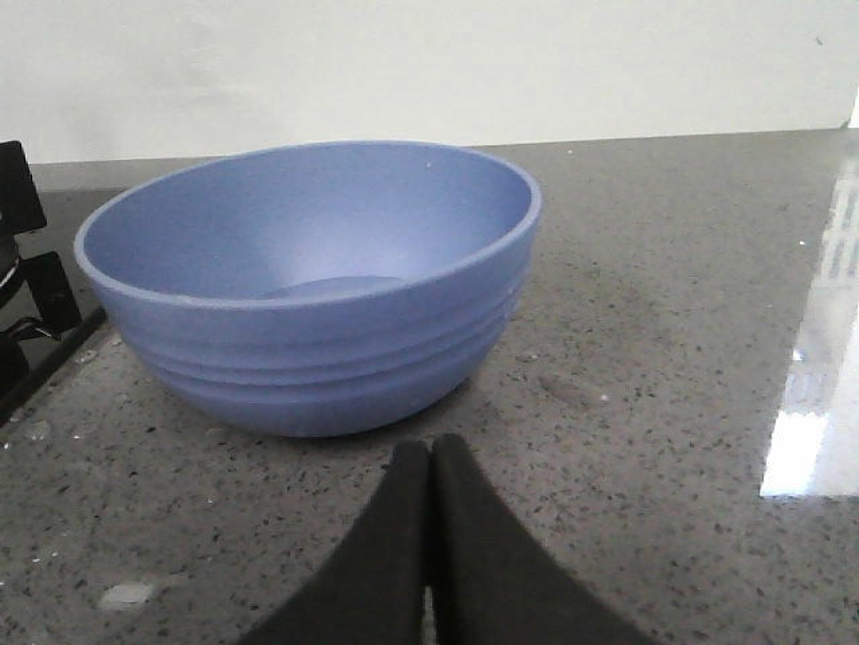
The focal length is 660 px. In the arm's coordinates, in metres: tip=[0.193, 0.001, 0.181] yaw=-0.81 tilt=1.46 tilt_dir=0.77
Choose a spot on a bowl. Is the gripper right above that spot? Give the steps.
Bowl: pixel (316, 284)
Where the gripper would land: below the picture
Error right in the picture ≈ -0.055 m
Error up in the picture ≈ 0.176 m
Picture right, in the arm's axes = (cos(yaw), sin(yaw)) = (cos(-0.81), sin(-0.81)) = (0.689, -0.724)
Picture up, in the arm's axes = (-sin(yaw), cos(yaw)) = (0.724, 0.689)
Move = error right · picture right + error up · picture up = -0.055 · (0.689, -0.724) + 0.176 · (0.724, 0.689) = (0.090, 0.161) m
Goal = tip + move = (0.193, 0.001) + (0.090, 0.161) = (0.283, 0.162) m
Distance to move = √(0.090² + 0.161²) = 0.184 m
Lined up (within 0.02 m)? 0.184 ≥ 0.02, so no
